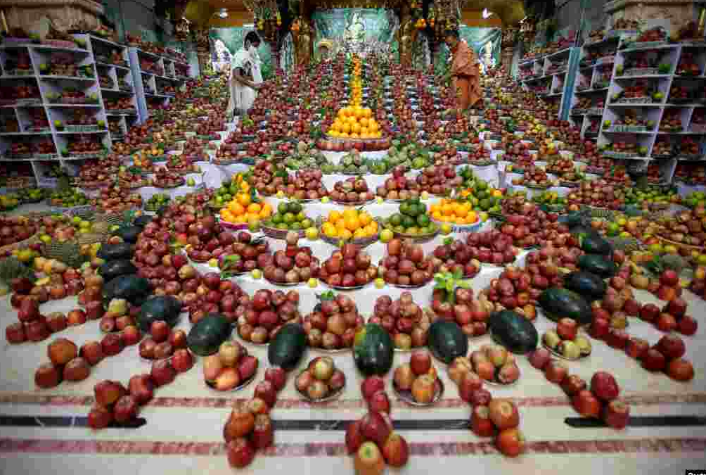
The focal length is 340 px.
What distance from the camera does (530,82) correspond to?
13.9 meters

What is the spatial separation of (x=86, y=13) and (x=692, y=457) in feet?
48.1

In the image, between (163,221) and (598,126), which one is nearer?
(163,221)

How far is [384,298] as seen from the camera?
2602 mm

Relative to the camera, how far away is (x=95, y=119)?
9.23 meters

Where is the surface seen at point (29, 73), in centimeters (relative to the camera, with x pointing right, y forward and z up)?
(-770, 806, 390)

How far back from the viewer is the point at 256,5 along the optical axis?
14.8m

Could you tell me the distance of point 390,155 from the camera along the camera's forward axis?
485 centimetres

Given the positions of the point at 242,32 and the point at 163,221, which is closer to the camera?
the point at 163,221

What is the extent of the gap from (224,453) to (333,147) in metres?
4.13

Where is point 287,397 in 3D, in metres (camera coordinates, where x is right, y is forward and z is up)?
(-0.41, 2.09, -0.99)

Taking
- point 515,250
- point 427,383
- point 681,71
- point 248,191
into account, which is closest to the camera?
point 427,383

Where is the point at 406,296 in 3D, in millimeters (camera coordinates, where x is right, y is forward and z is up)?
(407, 2533, -446)

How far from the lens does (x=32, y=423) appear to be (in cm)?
196

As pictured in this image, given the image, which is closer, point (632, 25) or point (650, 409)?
point (650, 409)

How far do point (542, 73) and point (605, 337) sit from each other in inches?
531

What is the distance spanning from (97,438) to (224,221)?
207 cm

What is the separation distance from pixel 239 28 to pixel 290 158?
1985 cm

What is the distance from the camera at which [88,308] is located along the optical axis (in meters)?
2.88

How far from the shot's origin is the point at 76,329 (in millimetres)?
2783

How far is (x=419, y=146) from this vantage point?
5999 mm

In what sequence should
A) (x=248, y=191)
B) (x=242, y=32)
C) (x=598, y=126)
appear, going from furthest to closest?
1. (x=242, y=32)
2. (x=598, y=126)
3. (x=248, y=191)

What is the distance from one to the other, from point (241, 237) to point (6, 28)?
11.8 meters
